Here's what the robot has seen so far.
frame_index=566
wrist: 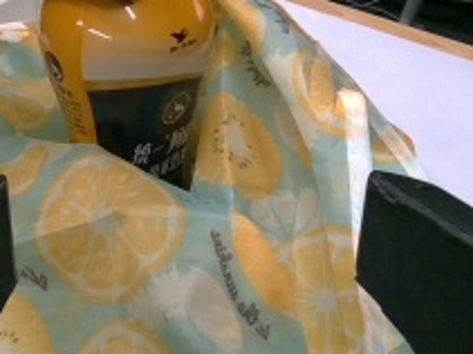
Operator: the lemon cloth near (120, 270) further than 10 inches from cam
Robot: no
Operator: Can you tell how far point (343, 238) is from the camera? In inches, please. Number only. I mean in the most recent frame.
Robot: 6.8
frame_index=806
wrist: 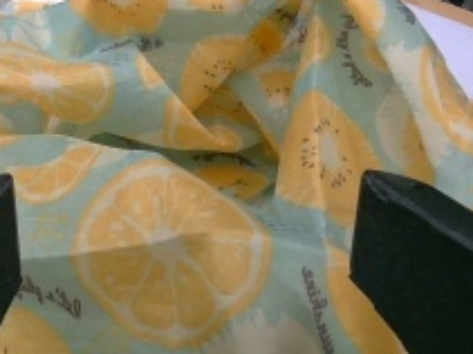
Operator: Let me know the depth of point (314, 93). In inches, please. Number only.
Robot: 6.7
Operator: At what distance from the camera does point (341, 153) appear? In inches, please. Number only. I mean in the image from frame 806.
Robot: 6.4
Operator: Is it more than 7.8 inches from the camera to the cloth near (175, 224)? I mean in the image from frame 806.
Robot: no
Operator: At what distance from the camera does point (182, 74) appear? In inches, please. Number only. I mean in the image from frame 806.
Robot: 8.3
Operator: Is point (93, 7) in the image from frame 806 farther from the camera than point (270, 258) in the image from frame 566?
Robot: yes
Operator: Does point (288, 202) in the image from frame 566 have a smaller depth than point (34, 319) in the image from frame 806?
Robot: no
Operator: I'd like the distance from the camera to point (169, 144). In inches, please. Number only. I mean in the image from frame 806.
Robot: 8.5
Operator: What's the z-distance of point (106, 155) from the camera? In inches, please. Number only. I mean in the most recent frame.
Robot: 5.5
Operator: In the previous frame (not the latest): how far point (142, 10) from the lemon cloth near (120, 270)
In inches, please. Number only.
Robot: 3.2
